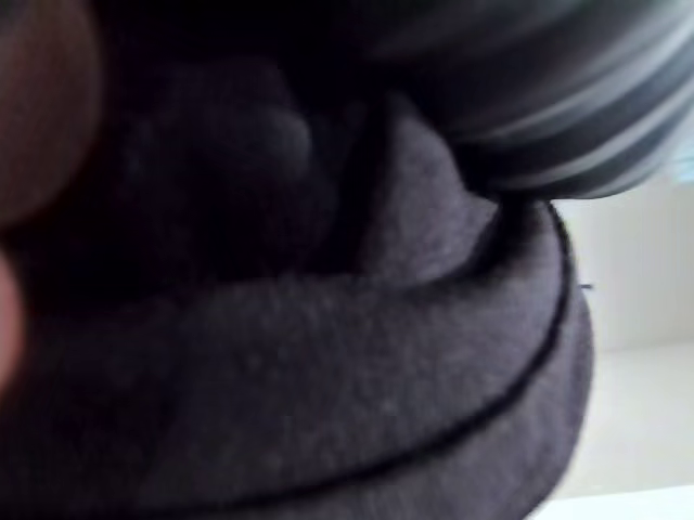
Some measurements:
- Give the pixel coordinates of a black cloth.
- (326, 368)
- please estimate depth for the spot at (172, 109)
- 0.056 metres
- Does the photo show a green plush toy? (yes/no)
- no
